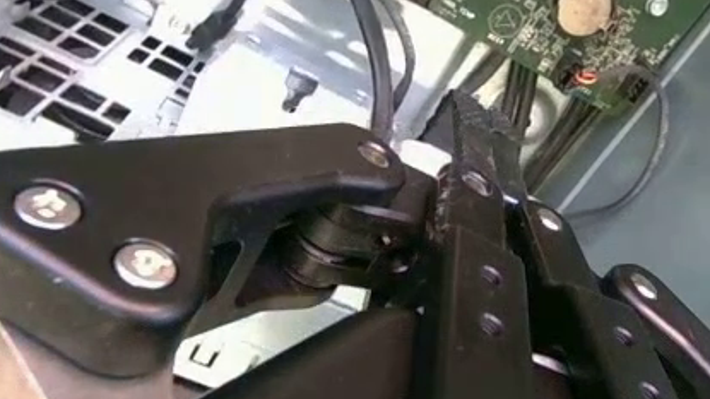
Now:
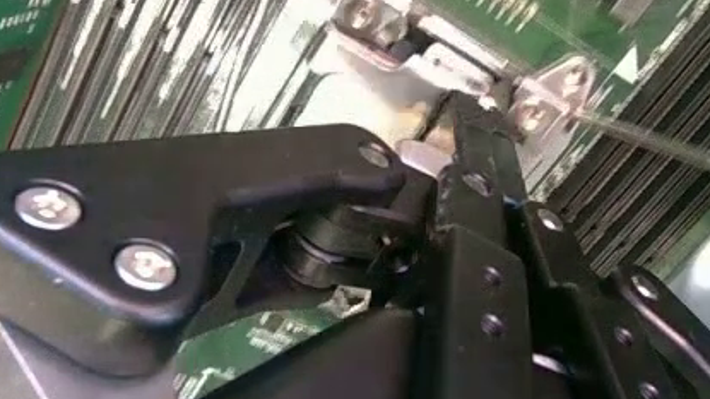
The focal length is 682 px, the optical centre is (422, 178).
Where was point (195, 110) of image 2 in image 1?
out of view
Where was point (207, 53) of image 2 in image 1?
out of view
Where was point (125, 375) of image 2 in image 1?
on the gripper
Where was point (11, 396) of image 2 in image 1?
on the gripper
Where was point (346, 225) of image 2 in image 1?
moved
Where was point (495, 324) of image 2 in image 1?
on the gripper
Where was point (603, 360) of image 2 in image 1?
on the gripper
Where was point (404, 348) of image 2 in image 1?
on the gripper
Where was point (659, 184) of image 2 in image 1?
out of view
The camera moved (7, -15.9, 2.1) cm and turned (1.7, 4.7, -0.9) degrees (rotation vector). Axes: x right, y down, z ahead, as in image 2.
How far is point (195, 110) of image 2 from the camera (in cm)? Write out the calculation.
Match in image 1: out of view, so can't triangulate
Depth ≈ 15.9 cm
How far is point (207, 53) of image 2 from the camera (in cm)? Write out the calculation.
Match in image 1: out of view, so can't triangulate
Depth ≈ 15.3 cm
